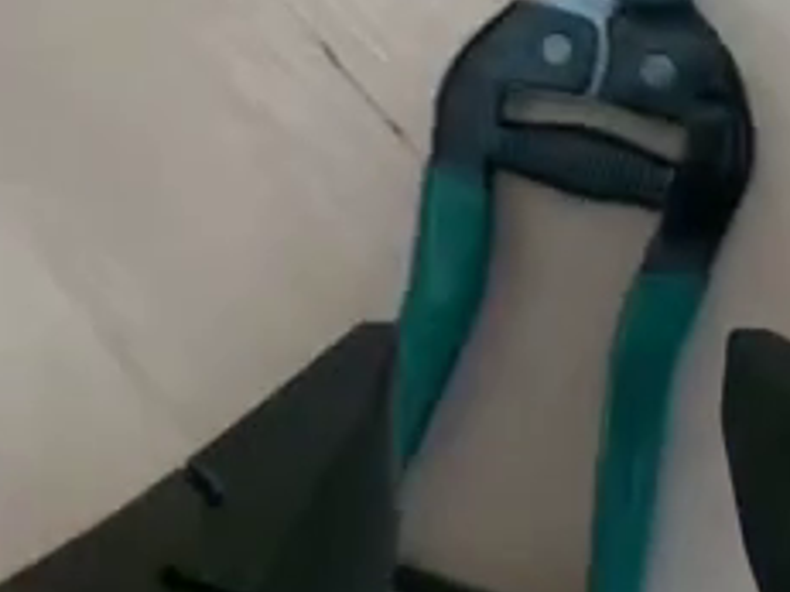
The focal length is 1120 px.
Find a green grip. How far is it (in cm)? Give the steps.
Pixel: (449, 268)
Edge pixels: (415, 448), (465, 176)
Span in pixels = √((465 − 415)² + (448 − 176)²) = 277 px
Actual span ≈ 4.5 cm
Distance from the camera = focal length × actual span / span in pixels = 1120 × 4.5 / 277 = 18.2 cm
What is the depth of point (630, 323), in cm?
16.1
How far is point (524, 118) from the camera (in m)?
0.17
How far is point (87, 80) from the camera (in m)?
0.20
